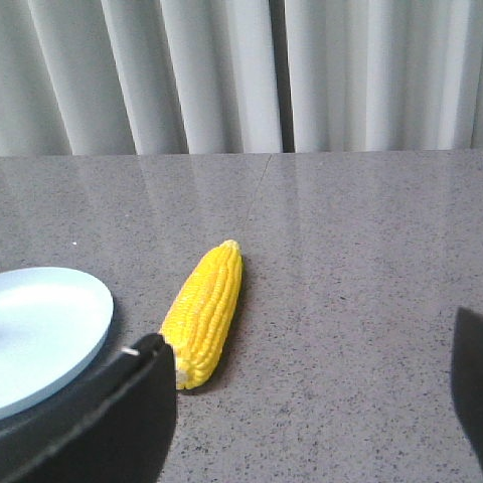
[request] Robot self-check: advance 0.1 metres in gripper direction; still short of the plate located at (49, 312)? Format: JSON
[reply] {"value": true}
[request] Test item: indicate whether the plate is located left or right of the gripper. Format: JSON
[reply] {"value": "left"}
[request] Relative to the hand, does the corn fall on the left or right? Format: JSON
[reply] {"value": "left"}
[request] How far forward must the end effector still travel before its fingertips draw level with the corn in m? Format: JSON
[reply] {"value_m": 0.224}
